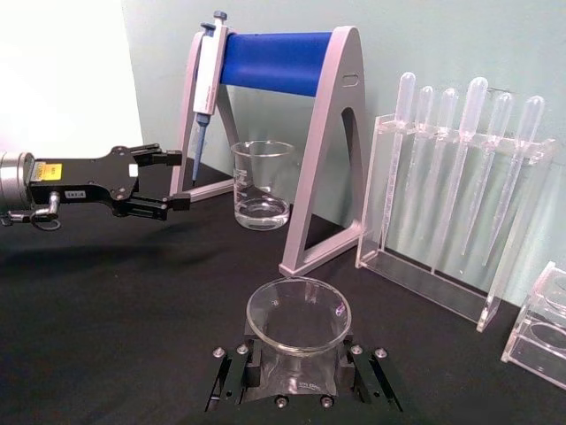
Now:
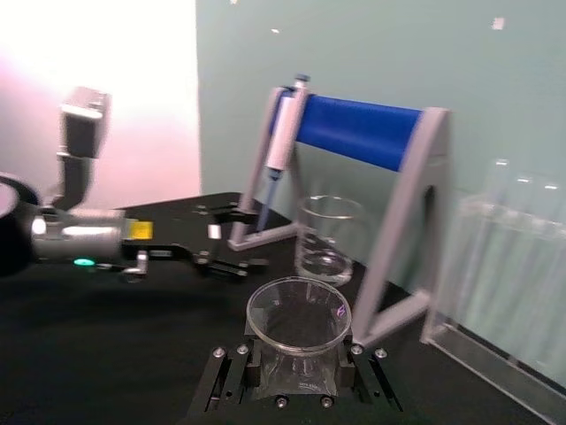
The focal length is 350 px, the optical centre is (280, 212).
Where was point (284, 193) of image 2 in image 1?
[222, 150]
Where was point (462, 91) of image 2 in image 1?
[375, 17]
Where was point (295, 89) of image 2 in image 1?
[215, 28]
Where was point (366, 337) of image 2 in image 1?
[300, 265]
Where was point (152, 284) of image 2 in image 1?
[82, 240]
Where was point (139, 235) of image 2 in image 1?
[48, 177]
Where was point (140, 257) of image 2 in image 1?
[50, 199]
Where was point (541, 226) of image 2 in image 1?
[446, 133]
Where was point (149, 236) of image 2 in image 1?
[59, 177]
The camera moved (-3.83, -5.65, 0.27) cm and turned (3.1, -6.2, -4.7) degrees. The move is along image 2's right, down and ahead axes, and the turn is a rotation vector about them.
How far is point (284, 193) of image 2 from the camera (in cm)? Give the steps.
In image 1: (222, 150)
Lens distortion: small
Without the rotation = (222, 150) rotated by (-3.1, 6.2, 4.7) degrees = (265, 167)
Parallax in y = 167 - 193 = -26 px
Pixels from centre = 167 - 212 = -45 px
Depth = (focal length * move down - pixels from centre * move ahead) / parallax = (350 * (-5.65) - (-45) * 0.27) / (-26) = (-1977.5 - (-12.15)) / (-26) = -1965.35 / (-26) = 75.6 cm
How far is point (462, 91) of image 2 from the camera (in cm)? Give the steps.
In image 1: (375, 17)
Lens distortion: small
Without the rotation = (375, 17) rotated by (-3.1, 6.2, 4.7) degrees = (429, 44)
Parallax in y = 44 - 91 = -47 px
Pixels from centre = 44 - 212 = -168 px
Depth = (focal length * move down - pixels from centre * move ahead) / parallax = (350 * (-5.65) - (-168) * 0.27) / (-47) = (-1977.5 - (-45.36)) / (-47) = -1932.14 / (-47) = 41.1 cm
